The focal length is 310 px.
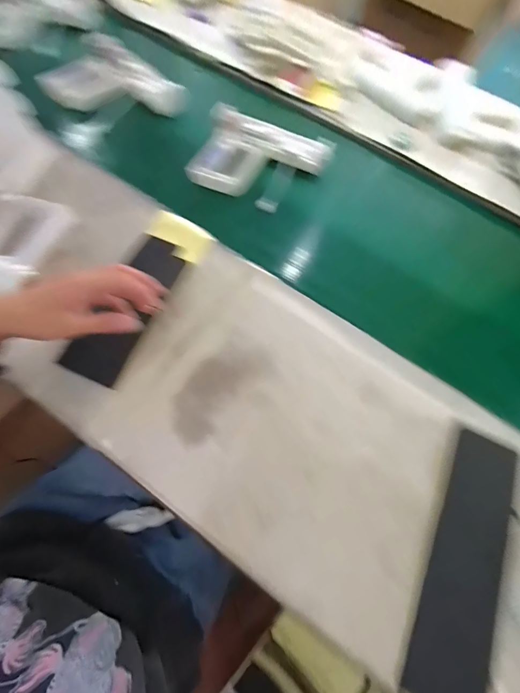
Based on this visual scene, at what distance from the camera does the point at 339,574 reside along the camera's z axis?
0.355 m

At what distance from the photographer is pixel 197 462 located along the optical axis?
409 mm

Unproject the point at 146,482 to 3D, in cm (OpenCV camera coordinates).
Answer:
(-14.3, 17.1, 38.9)

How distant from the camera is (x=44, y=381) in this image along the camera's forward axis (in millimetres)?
407

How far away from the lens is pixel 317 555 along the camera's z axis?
371 mm

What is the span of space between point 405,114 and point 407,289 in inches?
16.39

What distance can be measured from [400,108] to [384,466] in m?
0.802

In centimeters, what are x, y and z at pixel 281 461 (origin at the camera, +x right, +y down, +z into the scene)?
(3.0, 15.9, 42.6)

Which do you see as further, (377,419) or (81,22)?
(81,22)

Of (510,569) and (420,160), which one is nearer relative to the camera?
(510,569)

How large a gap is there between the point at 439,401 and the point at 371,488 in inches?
5.87

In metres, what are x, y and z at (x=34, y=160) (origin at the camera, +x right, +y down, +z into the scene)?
(-0.399, -0.330, 0.548)

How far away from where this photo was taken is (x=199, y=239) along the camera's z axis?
0.507m

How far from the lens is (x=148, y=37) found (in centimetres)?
68.8

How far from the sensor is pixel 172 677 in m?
0.397

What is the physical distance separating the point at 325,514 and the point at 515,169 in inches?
29.36

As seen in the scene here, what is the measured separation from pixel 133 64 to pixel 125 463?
80.0cm

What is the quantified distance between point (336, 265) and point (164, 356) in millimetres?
414

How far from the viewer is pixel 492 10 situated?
1.172 metres

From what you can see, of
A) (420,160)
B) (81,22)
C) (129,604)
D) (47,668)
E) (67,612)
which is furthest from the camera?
(81,22)

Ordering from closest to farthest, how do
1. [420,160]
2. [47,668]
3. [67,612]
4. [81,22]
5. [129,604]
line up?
[47,668] < [67,612] < [129,604] < [420,160] < [81,22]

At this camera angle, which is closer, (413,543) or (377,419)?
(413,543)

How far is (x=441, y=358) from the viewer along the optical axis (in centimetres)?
68.4
